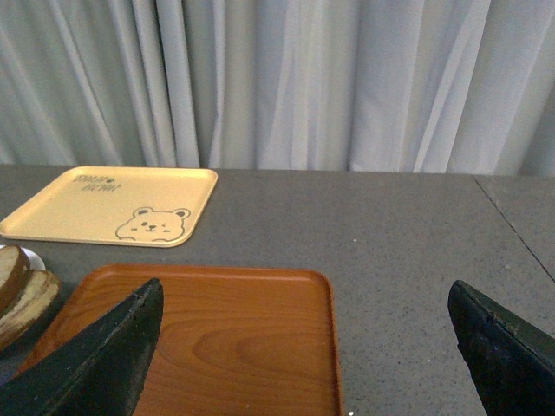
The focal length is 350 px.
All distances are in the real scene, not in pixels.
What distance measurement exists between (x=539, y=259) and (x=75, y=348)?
1.840 ft

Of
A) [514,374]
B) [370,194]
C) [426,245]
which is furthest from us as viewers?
[370,194]

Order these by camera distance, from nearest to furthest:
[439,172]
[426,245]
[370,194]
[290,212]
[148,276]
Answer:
[148,276] → [426,245] → [290,212] → [370,194] → [439,172]

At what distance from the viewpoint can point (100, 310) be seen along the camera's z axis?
1.315 ft

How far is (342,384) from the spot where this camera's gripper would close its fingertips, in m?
0.269

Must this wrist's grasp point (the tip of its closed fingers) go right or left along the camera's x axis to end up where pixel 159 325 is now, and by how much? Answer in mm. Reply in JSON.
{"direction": "left", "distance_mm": 41}

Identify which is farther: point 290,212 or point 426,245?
point 290,212

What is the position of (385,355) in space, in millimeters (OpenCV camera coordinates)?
(109, 146, 349)

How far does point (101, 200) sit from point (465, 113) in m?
0.653

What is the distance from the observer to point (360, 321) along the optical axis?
0.384 meters

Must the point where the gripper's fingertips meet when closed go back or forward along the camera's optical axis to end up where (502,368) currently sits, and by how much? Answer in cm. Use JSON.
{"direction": "back", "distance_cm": 2.2}

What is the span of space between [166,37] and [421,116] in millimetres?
448

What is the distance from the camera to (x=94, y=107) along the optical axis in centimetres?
65.2

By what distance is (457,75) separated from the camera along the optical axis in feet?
1.766

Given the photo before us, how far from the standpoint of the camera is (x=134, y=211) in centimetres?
57.6

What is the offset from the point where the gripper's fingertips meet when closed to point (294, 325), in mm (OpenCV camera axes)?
(10, 102, 278)

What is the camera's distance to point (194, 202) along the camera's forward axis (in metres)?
0.595

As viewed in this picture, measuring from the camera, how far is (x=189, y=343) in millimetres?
361

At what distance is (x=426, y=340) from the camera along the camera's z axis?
0.363 metres

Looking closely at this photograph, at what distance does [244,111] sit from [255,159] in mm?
99

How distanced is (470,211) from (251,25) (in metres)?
0.468

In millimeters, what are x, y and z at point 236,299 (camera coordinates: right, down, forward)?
(-49, 104, 411)

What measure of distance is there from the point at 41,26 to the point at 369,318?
2.327ft

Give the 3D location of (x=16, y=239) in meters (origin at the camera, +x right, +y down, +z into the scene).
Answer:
(-0.400, 0.042, 0.523)

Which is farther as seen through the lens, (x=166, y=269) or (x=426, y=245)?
(x=426, y=245)

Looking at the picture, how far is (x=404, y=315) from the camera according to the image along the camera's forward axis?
1.279 feet

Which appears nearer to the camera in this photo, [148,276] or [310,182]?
[148,276]
